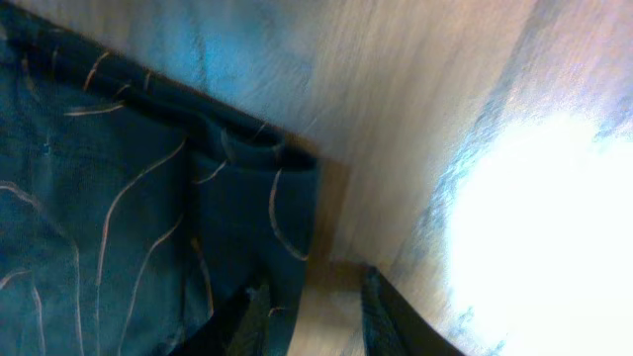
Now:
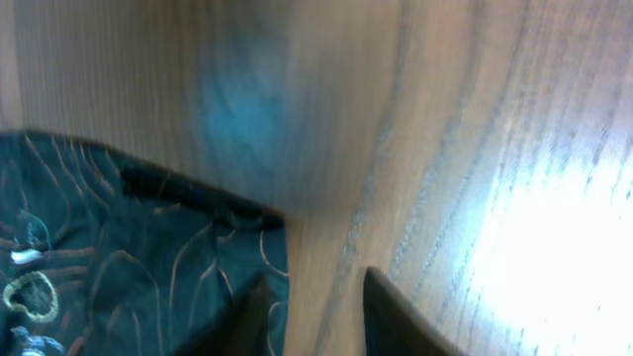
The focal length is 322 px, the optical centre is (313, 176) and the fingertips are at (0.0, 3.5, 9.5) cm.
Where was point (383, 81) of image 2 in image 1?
out of view
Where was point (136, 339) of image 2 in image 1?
[38, 328]
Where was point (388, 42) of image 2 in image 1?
out of view
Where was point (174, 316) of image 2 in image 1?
[104, 300]
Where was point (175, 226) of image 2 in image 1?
[112, 145]
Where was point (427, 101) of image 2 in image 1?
out of view
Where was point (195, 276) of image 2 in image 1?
[144, 237]
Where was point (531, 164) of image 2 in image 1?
out of view
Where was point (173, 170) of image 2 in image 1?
[117, 50]
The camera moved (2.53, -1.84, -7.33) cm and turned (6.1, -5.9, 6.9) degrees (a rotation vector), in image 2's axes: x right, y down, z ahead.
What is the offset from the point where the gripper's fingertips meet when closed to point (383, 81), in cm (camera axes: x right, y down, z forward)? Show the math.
In image 1: out of view, so can't triangulate
Depth ~ 13.9 cm
Right of the camera = (x - centre x) * depth / focal length = (383 - 313) * 13.9 / 322 = 3.0 cm
Down from the camera = (y - centre y) * depth / focal length = (81 - 176) * 13.9 / 322 = -4.1 cm
From the fingertips = (right, down, depth) - fingertips = (3.0, -4.1, 13.9) - (0.0, 3.5, 9.5) = (3.0, -7.6, 4.4) cm
Is that point where the fingertips would close? no
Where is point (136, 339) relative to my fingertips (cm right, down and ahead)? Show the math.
In image 1: (38, 328)
Lens distortion: small
Without the rotation = (38, 328) rotated by (-6.1, 5.9, -6.9) degrees = (98, 389)
Shift in y = 389 - 339 = 50 px
Pixels from centre = 389 - 176 = 213 px
Depth = (focal length * move down - pixels from centre * move ahead) / shift = (322 * (-1.84) - 213 * (-7.33)) / 50 = (-592.48 - (-1561.29)) / 50 = 968.81 / 50 = 19.4 cm
Right of the camera ~ -10.8 cm
Down from the camera ~ 10.0 cm
From the fingertips = (right, down, depth) - fingertips = (-10.8, 10.0, 19.4) - (0.0, 3.5, 9.5) = (-10.8, 6.5, 9.9) cm
Is that point where the fingertips would close? no
